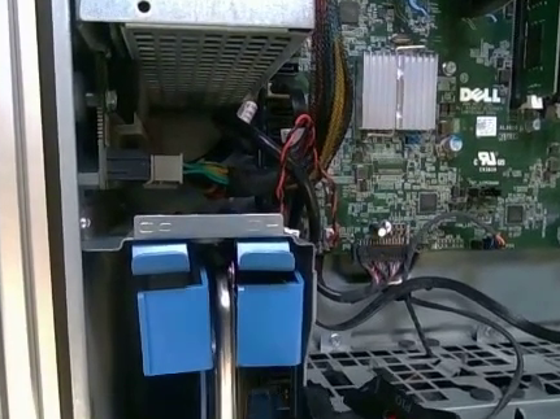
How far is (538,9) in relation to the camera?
1.010ft

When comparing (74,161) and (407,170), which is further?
(407,170)

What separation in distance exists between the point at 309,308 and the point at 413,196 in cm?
16.8

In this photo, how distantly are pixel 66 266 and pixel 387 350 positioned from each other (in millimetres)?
227

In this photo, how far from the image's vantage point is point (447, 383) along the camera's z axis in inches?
10.46

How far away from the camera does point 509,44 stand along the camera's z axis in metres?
0.321

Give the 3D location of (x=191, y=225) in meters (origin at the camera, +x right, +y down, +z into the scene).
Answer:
(-0.026, 0.005, 0.152)

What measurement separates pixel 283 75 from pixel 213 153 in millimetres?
57

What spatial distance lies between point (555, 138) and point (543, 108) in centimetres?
3.0

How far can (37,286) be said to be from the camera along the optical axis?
11.52 inches

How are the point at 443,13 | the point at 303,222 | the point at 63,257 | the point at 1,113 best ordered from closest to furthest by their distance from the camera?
the point at 63,257
the point at 303,222
the point at 1,113
the point at 443,13

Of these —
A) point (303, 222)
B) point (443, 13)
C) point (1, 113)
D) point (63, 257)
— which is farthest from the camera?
point (443, 13)

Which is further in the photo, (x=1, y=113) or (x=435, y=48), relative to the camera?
(x=435, y=48)

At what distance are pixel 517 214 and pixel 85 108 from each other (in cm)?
27.4

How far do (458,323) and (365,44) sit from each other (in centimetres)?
18.4

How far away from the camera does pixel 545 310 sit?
35.0 cm

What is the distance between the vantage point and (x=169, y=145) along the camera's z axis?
0.934 ft

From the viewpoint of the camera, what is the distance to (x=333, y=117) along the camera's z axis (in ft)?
0.768

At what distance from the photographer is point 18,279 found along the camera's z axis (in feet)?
0.953

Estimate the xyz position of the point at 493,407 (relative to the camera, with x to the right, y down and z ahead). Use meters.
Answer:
(0.102, 0.095, 0.242)

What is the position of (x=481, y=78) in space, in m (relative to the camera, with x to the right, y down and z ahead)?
(0.119, -0.077, 0.318)

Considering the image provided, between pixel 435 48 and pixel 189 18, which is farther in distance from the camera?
pixel 435 48

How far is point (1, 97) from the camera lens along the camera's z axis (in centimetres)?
28.5
